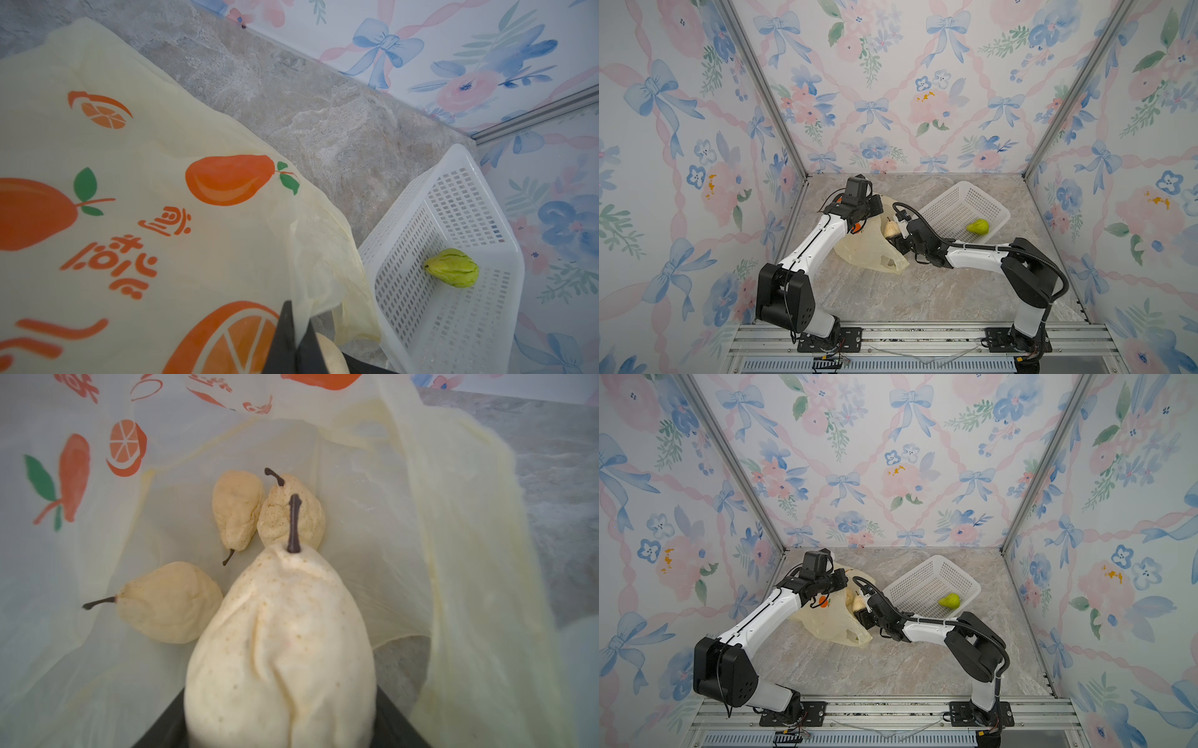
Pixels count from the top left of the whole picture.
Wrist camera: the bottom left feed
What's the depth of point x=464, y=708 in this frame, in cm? 15.1 centimeters
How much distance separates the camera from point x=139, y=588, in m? 0.180 meters
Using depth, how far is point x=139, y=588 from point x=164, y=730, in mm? 146 millimeters
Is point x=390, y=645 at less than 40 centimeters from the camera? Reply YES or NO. YES
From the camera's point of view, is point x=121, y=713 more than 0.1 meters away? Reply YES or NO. YES
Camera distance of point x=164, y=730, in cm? 6.7 centimeters
